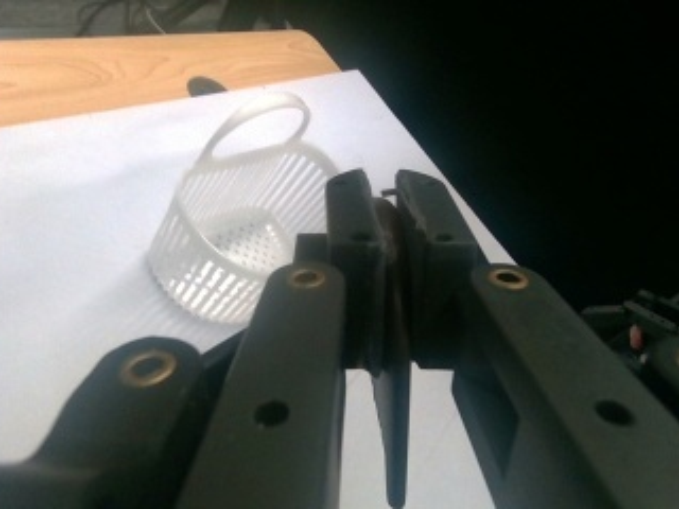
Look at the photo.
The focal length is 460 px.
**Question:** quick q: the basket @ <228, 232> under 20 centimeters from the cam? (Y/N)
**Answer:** N.

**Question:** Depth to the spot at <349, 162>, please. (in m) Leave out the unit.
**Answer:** 0.534

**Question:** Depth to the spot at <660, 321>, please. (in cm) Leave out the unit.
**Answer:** 43.9

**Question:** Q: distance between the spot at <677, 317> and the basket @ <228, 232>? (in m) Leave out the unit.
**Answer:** 0.427

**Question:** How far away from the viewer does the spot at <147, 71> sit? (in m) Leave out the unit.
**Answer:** 0.455

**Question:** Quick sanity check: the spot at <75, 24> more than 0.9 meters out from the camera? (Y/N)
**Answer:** Y.

